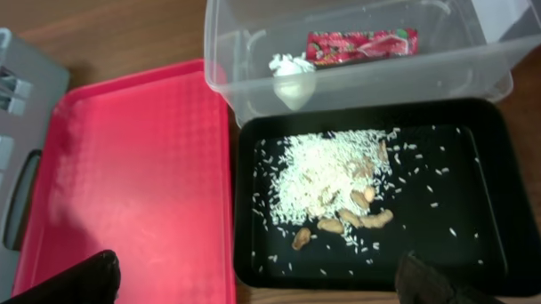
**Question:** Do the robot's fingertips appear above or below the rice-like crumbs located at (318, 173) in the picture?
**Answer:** Below.

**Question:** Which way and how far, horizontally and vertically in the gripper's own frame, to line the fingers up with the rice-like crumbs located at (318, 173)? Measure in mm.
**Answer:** Right 69 mm, down 83 mm.

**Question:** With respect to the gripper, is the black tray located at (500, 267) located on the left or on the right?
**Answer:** Right.

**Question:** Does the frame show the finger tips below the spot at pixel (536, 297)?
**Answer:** No.

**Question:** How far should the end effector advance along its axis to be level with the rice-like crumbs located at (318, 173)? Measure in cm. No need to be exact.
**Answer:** Approximately 23 cm.

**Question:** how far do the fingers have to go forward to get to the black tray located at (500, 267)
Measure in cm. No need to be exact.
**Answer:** Approximately 13 cm.

